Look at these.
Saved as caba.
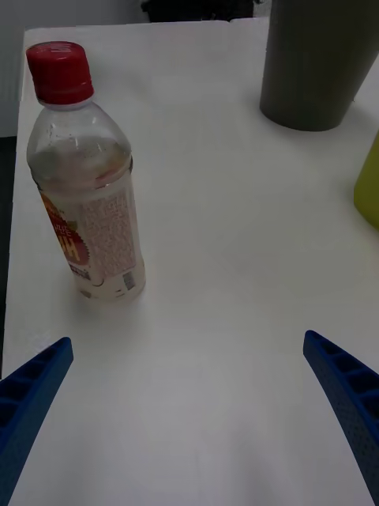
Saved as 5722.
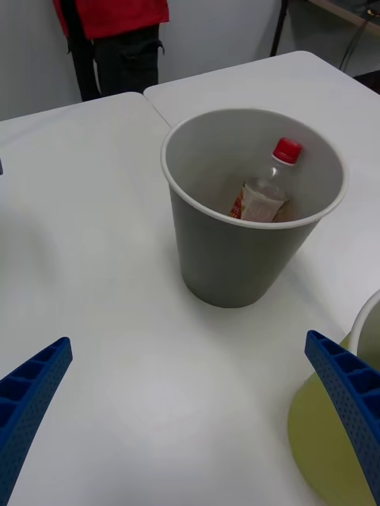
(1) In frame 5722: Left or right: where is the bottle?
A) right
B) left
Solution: A
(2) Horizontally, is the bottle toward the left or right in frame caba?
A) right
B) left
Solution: B
